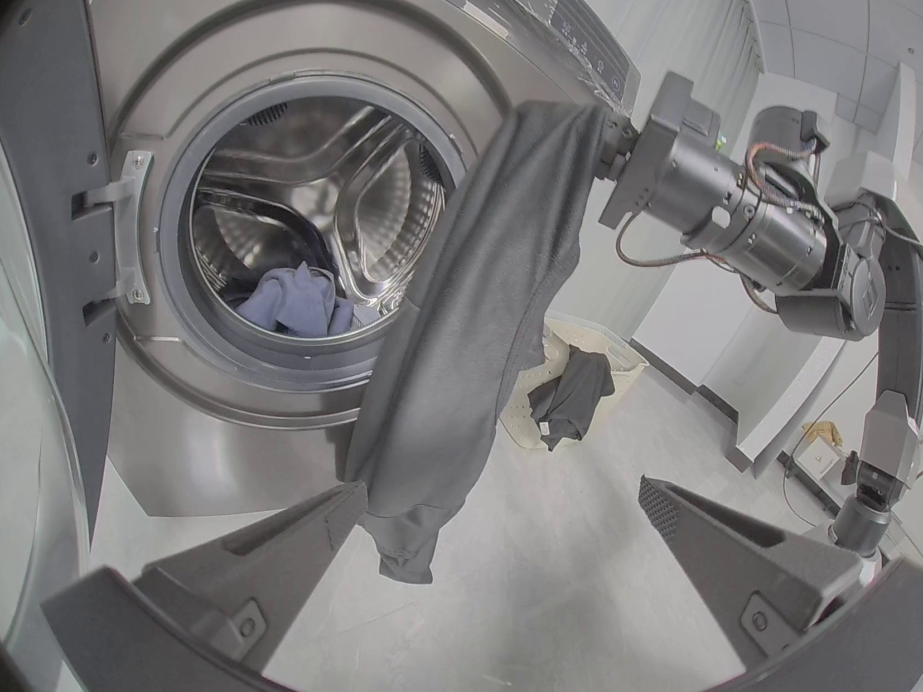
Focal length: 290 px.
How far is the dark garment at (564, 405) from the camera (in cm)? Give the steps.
Physical span ≈ 24.4 cm
Edge pixels: (541, 433), (606, 356)
Span in the image = √((606 − 541)² + (433 − 356)²) = 101 px
Depth = focal length × physical span / span in the image = 290 × 24.4 / 101 = 70.1 cm
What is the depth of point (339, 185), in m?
0.425
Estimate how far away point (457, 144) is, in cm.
24.6
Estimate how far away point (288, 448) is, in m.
0.323
